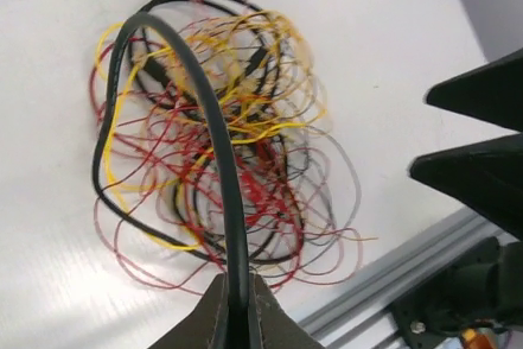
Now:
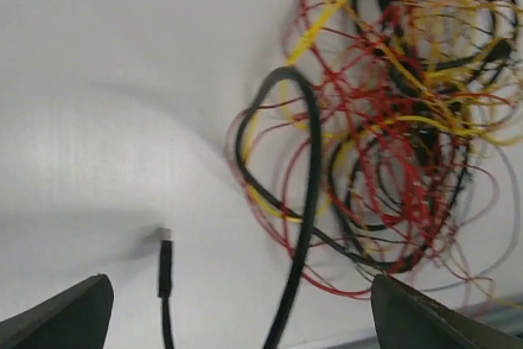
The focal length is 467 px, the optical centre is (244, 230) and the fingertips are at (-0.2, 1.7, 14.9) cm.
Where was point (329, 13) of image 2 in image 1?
[120, 103]
